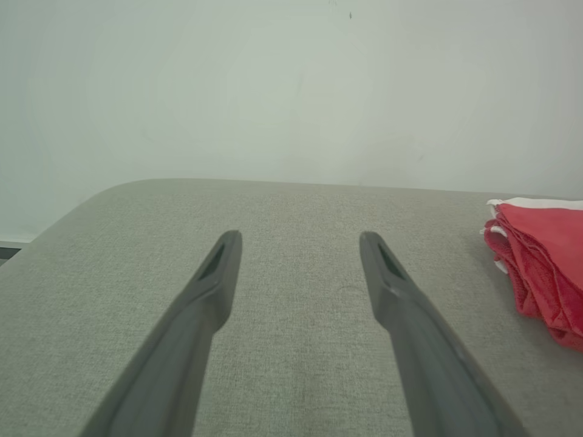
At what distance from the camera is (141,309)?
0.240 meters

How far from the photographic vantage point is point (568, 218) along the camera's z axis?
0.270 m

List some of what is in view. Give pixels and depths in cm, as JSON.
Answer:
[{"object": "garment", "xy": [569, 267], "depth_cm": 21.6}]

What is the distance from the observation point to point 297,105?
58.9cm

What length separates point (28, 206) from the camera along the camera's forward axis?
717 millimetres

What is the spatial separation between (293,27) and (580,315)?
564mm

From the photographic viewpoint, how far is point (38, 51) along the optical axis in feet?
1.837

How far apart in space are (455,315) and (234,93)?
0.533 metres

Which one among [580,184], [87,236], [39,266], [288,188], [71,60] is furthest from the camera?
[580,184]

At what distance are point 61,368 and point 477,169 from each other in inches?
29.45

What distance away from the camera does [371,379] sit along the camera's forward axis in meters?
0.194

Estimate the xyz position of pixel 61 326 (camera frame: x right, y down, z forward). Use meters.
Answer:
(-0.184, 0.087, 0.225)

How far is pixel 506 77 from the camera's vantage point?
0.553m

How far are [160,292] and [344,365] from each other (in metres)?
0.167

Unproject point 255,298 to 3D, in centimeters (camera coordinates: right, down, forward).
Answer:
(-3.0, 6.8, 24.9)

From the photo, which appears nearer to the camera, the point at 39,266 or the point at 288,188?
the point at 39,266

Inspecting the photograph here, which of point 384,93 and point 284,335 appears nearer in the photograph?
point 284,335

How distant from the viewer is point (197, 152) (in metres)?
0.637
